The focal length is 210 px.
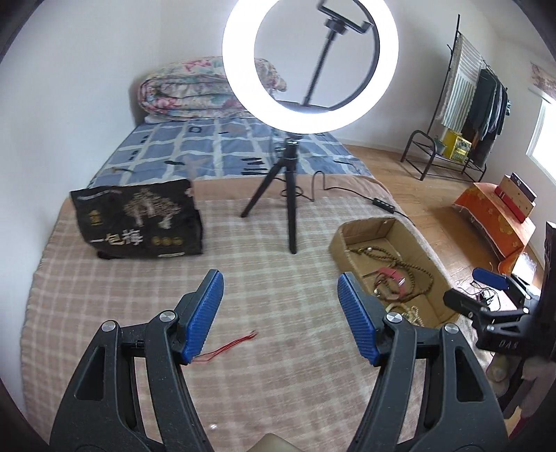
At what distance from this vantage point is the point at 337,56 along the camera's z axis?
1.229 metres

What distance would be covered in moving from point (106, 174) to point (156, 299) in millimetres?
533

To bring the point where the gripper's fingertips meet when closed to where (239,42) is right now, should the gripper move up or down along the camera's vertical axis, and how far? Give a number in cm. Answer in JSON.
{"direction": "up", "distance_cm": 21.8}

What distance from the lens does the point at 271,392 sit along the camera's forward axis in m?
0.212

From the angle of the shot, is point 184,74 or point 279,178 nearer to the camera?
point 279,178

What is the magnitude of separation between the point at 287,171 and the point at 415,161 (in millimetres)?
2128

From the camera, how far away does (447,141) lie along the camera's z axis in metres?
1.511

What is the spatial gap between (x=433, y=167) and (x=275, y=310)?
2.446m

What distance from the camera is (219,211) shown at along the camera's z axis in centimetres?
45.1

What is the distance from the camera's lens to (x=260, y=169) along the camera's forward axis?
24.98 inches

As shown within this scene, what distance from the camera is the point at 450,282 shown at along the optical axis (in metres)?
0.374

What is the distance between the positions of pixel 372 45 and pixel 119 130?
71.53 inches

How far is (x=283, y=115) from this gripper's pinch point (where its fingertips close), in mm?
219

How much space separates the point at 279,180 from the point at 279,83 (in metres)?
0.663

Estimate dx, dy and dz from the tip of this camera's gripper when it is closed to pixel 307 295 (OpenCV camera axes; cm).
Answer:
(4.8, 9.0, 20.2)

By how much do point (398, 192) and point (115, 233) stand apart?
151.8 cm

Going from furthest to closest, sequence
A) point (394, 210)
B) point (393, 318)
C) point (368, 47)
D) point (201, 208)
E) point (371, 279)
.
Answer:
1. point (368, 47)
2. point (394, 210)
3. point (201, 208)
4. point (371, 279)
5. point (393, 318)

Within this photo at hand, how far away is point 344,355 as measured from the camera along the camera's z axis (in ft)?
0.851

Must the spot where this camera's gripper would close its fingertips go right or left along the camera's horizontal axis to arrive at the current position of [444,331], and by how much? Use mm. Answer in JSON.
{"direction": "right", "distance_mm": 68}

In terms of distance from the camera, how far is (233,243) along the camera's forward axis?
1.290 ft

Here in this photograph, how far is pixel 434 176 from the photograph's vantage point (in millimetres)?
1710

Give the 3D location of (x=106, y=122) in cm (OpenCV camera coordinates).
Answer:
(-66.0, -37.1, 55.6)

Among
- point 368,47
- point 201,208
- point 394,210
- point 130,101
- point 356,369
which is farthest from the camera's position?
point 368,47

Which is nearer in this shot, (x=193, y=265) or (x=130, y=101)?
(x=193, y=265)

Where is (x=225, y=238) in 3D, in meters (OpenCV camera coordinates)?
(-0.102, 0.037, 0.399)

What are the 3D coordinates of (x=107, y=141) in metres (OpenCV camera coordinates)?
(-0.667, -0.302, 0.594)

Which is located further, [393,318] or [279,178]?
[279,178]
